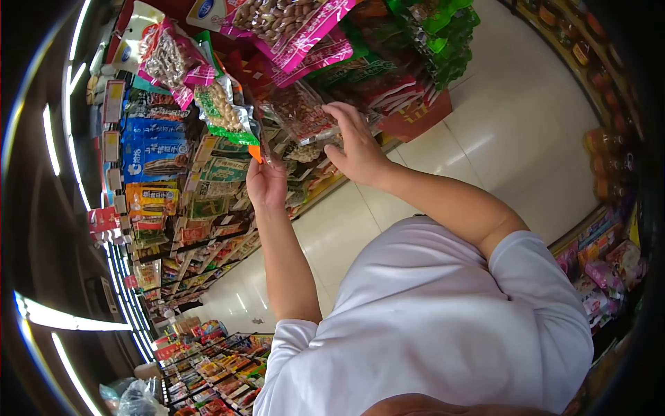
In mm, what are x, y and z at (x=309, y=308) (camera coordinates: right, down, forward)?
(-43, 195, 387)

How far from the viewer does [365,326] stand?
9.32 inches

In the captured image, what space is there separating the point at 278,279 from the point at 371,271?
17.7cm

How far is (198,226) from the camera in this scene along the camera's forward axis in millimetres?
968

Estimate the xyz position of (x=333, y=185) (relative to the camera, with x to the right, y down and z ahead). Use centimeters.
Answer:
(1.8, -19.0, 166.3)

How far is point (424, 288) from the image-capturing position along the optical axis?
25.0 cm

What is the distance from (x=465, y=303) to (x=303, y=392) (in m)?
0.212

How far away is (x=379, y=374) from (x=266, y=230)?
32.0 centimetres

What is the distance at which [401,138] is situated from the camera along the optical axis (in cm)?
126.8

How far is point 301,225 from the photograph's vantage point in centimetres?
205.4

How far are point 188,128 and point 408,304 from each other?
0.656 metres

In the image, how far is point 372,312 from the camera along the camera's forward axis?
255 millimetres

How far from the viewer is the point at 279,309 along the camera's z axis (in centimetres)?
38.1

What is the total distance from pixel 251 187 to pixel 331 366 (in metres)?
0.336

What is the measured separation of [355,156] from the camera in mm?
333

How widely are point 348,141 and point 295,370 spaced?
344mm

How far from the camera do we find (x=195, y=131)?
47.3 centimetres

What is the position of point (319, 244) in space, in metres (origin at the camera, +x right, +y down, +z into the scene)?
(-0.108, 0.331, 2.004)
